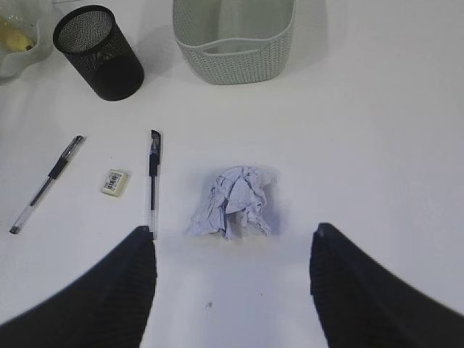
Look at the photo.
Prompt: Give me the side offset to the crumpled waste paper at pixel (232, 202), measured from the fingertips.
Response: Right: 0.6 cm.

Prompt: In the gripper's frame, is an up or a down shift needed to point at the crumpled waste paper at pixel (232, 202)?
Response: Down.

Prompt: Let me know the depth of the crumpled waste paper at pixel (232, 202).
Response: 38.7 cm.

